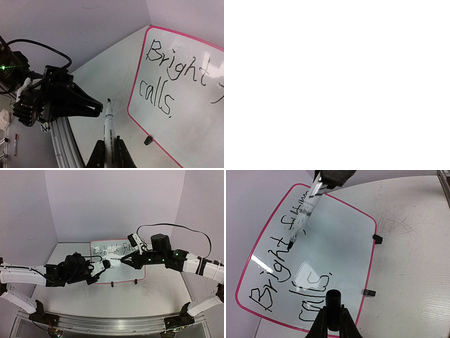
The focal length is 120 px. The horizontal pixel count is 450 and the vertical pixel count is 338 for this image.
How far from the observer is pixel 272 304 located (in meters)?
0.194

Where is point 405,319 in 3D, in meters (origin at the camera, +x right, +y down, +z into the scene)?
(0.159, 0.155, 0.207)

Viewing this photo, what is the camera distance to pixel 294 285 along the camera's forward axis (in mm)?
220

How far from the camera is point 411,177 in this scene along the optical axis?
402 mm

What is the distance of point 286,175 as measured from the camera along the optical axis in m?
0.553

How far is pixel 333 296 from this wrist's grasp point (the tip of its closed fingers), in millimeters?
23

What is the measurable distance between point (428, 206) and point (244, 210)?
757 mm

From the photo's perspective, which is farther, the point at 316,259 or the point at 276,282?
the point at 316,259

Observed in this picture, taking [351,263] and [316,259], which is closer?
[316,259]

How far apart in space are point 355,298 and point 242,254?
0.535m

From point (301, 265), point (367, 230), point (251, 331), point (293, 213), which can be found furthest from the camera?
point (251, 331)

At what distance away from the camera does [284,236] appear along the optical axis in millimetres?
239

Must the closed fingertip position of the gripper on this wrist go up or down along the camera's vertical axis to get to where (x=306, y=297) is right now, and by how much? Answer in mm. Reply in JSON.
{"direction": "down", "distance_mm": 41}

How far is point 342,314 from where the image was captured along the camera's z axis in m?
0.079

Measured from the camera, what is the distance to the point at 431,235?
259 mm

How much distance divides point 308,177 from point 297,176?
9.4 cm

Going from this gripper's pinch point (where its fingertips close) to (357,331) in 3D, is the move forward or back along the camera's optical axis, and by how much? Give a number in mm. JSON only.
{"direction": "back", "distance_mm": 33}

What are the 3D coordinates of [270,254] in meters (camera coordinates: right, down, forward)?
(-0.131, 0.005, 0.219)

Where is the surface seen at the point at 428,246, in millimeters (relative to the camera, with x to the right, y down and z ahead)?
(252, -14, 251)

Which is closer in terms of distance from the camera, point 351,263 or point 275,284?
point 275,284

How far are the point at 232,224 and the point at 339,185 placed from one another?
576mm

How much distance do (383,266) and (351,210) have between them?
7.11 inches

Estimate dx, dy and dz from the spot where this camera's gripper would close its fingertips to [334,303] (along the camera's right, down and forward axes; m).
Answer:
(-0.001, -0.014, -0.012)

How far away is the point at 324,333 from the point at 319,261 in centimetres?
19.7

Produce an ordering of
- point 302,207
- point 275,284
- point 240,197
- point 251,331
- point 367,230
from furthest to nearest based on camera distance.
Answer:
1. point 251,331
2. point 240,197
3. point 367,230
4. point 275,284
5. point 302,207

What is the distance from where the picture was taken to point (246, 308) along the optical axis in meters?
0.172

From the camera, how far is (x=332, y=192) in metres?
0.704
